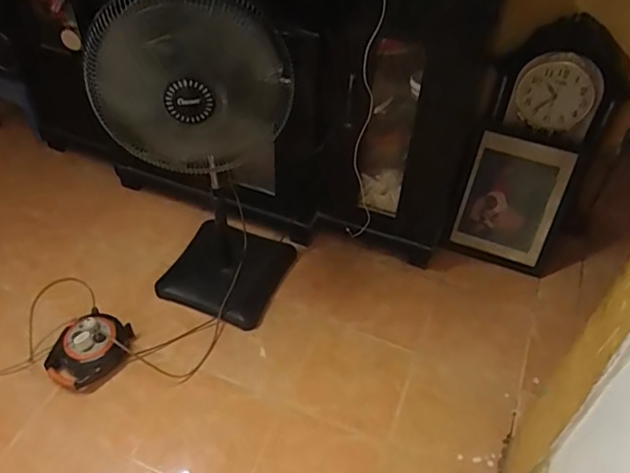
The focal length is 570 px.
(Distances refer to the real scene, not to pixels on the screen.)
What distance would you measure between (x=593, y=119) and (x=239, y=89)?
1.053 metres

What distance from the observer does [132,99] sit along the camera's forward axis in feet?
4.376

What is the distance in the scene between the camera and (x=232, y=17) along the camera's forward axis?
1.221 meters

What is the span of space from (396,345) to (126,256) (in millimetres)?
916

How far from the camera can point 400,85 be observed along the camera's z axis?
1.604m

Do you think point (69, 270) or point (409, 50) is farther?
point (69, 270)

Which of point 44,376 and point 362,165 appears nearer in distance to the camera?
point 44,376

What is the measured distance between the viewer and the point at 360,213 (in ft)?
6.065

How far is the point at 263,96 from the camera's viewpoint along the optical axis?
147.7cm

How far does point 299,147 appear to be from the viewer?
170.1 centimetres

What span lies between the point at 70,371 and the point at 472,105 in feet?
4.639

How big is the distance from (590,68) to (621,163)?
317 mm

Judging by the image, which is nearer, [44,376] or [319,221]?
[44,376]

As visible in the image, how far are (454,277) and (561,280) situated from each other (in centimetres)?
34.2

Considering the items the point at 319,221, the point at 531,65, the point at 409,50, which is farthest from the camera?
the point at 319,221

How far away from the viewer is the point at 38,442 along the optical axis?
1.461m

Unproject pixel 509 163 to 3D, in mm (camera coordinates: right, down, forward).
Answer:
(625, -236, 1827)

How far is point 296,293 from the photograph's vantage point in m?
1.829

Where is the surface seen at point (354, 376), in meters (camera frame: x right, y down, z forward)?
(0.112, 0.395, 1.605)

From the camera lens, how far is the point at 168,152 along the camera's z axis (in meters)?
1.538

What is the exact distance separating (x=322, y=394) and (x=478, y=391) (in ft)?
1.410

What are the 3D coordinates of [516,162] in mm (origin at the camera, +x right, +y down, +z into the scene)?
(646, -238, 1822)

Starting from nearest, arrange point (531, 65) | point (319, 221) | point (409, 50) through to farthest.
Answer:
point (409, 50) → point (531, 65) → point (319, 221)
